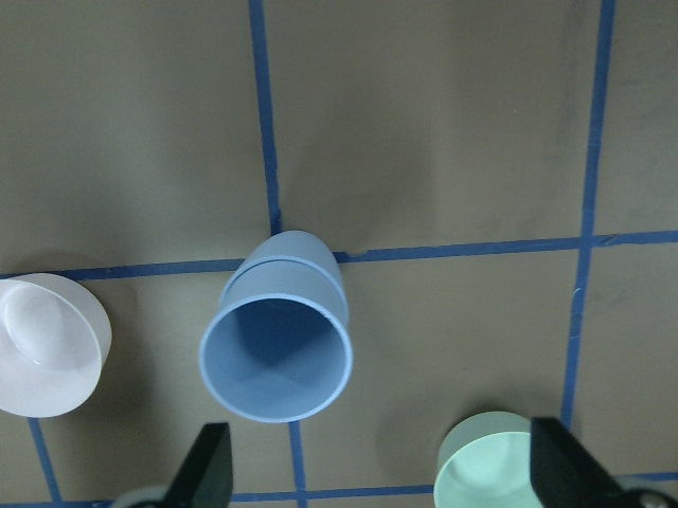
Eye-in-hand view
### How far should the end effector advance along its axis to be level with the cup near column 55, row 327? (Unit: m) Just the number.
0.245

